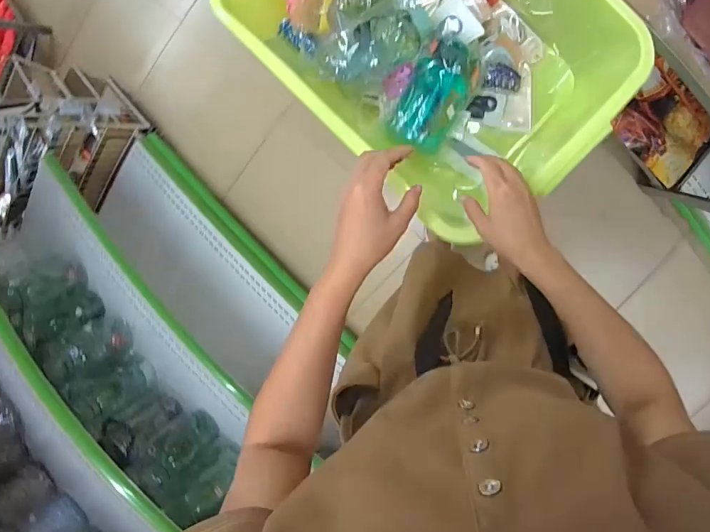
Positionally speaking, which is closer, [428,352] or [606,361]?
[606,361]

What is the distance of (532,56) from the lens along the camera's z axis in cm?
67.9

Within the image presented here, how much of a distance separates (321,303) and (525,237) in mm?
214

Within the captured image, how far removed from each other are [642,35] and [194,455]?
1.178 m

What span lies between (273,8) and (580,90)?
570mm

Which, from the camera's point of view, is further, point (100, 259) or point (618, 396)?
point (100, 259)

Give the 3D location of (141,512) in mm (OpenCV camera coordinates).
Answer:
(-352, 414, 577)

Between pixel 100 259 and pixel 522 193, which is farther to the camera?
pixel 100 259

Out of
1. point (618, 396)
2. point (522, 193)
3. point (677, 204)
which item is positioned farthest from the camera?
point (677, 204)

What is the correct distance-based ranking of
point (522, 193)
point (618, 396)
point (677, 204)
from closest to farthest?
point (618, 396), point (522, 193), point (677, 204)

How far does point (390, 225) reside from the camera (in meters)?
0.418

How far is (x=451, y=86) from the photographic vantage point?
0.629 metres

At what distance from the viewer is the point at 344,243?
0.415 metres

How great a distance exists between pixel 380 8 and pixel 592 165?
90.9 cm

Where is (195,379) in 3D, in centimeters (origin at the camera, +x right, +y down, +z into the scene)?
(-38.8, 28.0, 99.4)

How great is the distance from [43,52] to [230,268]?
156.6 centimetres

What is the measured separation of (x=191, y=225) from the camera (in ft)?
4.295

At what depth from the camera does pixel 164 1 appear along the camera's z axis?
1.289 metres

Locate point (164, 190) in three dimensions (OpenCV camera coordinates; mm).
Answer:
(-628, -238, 1322)

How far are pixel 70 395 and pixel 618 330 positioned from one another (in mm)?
1044

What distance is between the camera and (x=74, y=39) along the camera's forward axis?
4.800 feet

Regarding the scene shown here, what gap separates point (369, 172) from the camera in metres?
0.420

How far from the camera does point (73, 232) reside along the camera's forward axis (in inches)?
39.71
